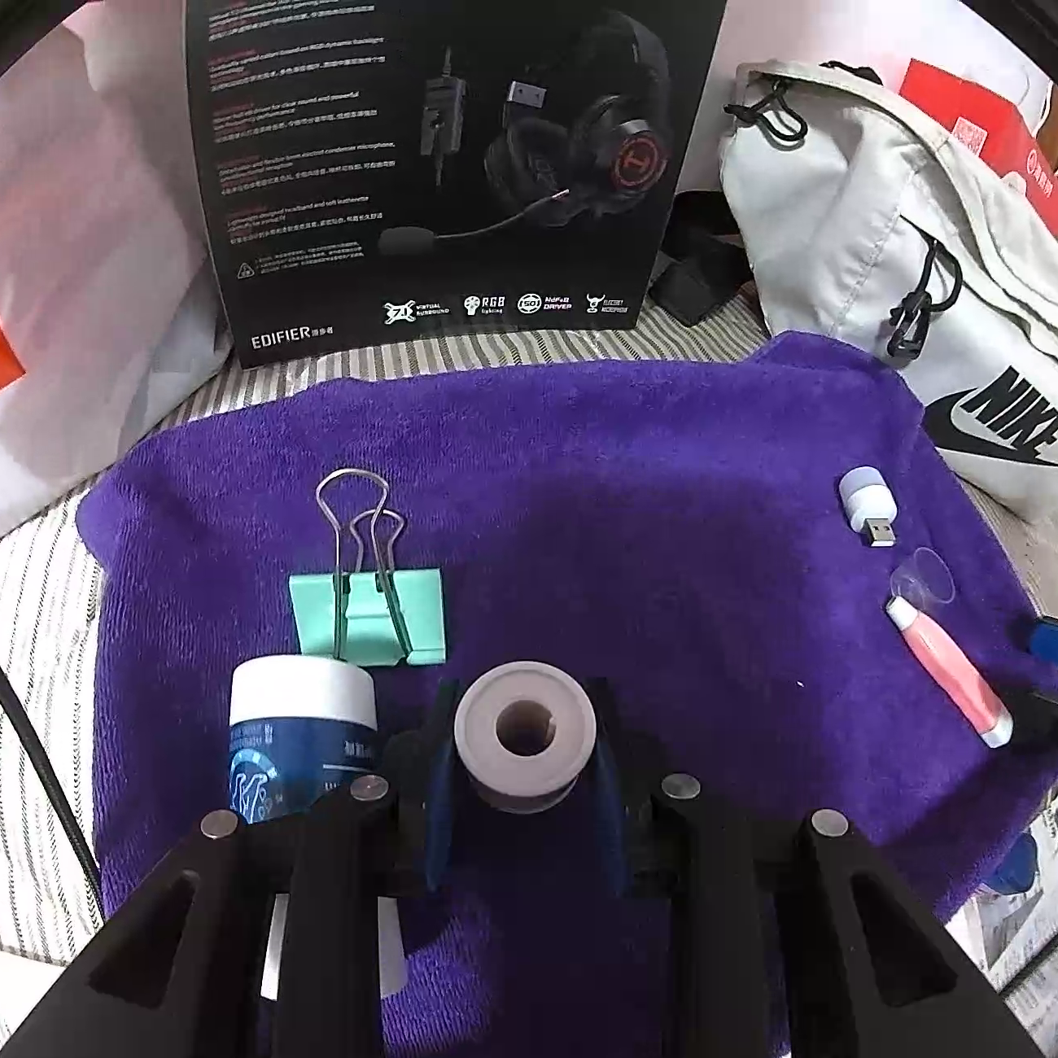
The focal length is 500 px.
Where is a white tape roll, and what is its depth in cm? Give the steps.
Location: (522, 725)
Endpoints: (464, 764), (591, 706)
Size in the image = sqrt((591 - 464)^2 + (764 - 706)^2) = 140 px
Physical size: about 2.8 cm
Distance from the camera = focal length * physical size / size in the image = 500 * 2.8 / 140 = 10.0 cm
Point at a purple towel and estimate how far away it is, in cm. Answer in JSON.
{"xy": [644, 526], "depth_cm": 16.9}
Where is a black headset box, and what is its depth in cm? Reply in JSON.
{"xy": [409, 167], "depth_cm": 14.6}
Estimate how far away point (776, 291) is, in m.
0.231
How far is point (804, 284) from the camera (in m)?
0.203
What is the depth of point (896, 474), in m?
0.192
